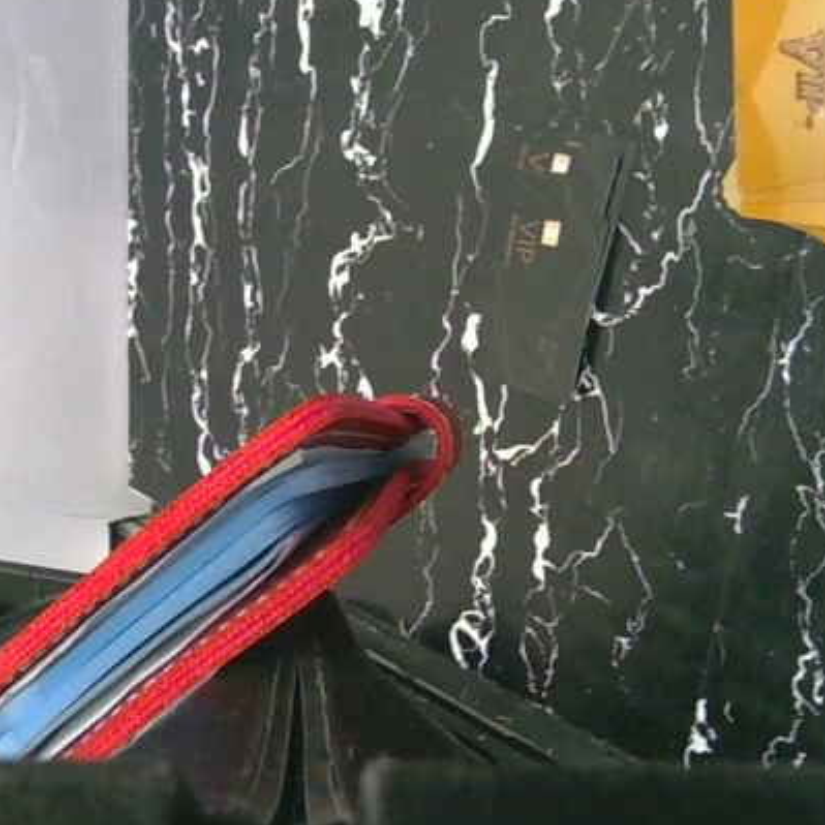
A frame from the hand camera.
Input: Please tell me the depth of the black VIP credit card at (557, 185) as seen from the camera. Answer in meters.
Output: 0.408 meters
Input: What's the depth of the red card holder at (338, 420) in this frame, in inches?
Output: 4.6 inches
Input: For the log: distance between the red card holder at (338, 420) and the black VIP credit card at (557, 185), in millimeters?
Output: 337 millimeters
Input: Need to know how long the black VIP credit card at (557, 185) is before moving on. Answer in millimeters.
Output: 118 millimeters
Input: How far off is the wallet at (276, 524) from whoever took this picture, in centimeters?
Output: 11.5 centimeters
